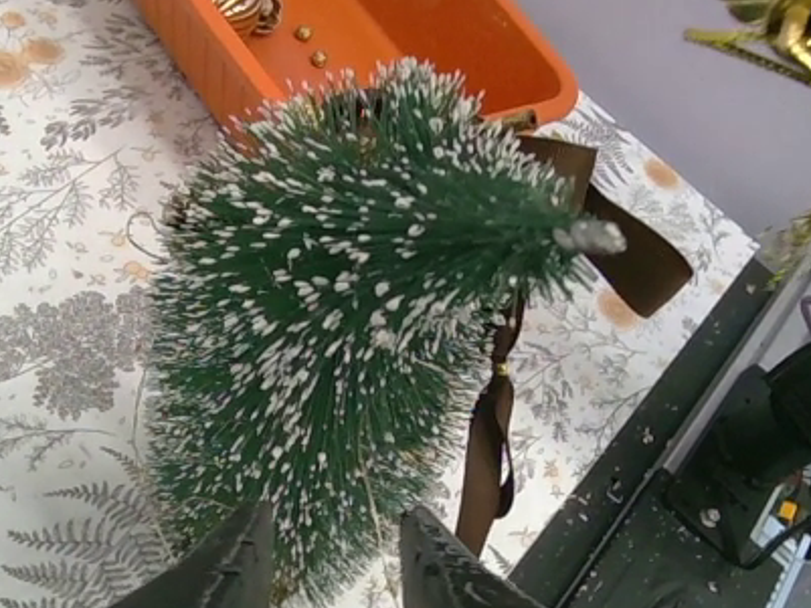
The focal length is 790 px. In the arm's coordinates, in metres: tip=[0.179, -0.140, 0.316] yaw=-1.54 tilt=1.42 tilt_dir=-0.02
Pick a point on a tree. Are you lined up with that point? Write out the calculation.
Tree: at (350, 241)
Where the gripper would land if lowered straight down: (332, 521)
Gap right in the image ≈ -0.012 m, ignoring height (the point only appears right of the landing spot because of the viewpoint)
Gap up in the image ≈ 0.023 m
Image right, in the arm's axes = (cos(yaw), sin(yaw)) = (cos(-1.54), sin(-1.54)) = (0.031, -1.000)
Image up, in the arm's axes = (-sin(yaw), cos(yaw)) = (1.000, 0.031)
Move = gap right × image right + gap up × image up = -0.012 × (0.031, -1.000) + 0.023 × (1.000, 0.031) = (0.023, 0.013) m
Target = tip + move = (0.179, -0.140) + (0.023, 0.013) = (0.202, -0.127) m
Distance to move = √(0.023² + 0.013²) = 0.026 m
Lined up (within 0.02 m)? 0.026 ≥ 0.02, so no
